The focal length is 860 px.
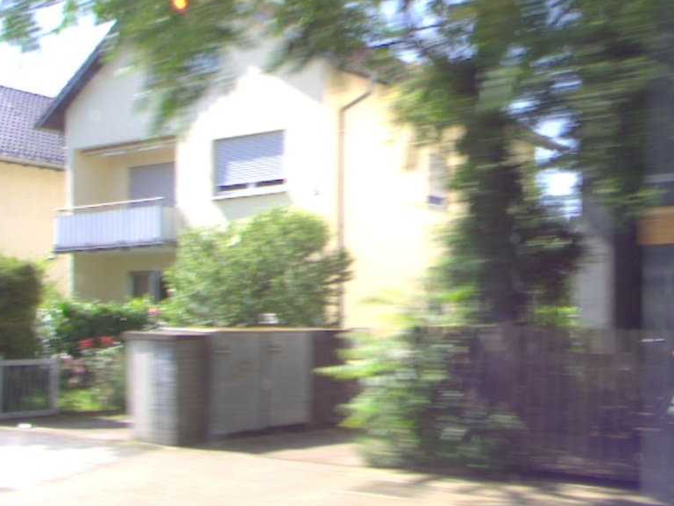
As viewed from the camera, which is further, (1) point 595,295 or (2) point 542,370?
(1) point 595,295

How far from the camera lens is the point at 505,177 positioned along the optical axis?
25.5 ft

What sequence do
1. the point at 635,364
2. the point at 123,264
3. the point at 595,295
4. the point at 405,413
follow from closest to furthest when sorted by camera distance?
the point at 635,364 < the point at 405,413 < the point at 595,295 < the point at 123,264

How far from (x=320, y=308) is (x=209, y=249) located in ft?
9.10

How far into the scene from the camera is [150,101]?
7831mm

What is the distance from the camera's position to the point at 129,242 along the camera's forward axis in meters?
22.2

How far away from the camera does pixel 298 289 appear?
1670 cm

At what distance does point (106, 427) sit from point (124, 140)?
1256cm

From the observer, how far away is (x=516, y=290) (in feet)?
26.3

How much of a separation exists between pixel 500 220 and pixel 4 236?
26.5 m

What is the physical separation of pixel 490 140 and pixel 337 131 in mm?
11805

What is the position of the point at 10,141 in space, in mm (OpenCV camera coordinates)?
(-11052, -3612, 31570)

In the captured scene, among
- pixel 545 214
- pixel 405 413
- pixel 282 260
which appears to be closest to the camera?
pixel 405 413

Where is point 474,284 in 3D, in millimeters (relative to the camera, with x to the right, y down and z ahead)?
(1302, 285, 7988)

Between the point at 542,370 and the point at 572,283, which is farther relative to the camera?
the point at 572,283

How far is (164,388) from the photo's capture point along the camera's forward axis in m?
10.0

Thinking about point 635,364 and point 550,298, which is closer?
point 635,364

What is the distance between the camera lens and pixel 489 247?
7.88 m

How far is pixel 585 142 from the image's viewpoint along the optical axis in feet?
23.3

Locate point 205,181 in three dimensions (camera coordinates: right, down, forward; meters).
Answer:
(-3.07, -1.62, 21.33)

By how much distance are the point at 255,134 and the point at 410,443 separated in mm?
13353

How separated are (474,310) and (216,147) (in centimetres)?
1416

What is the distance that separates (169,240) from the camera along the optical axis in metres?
21.6
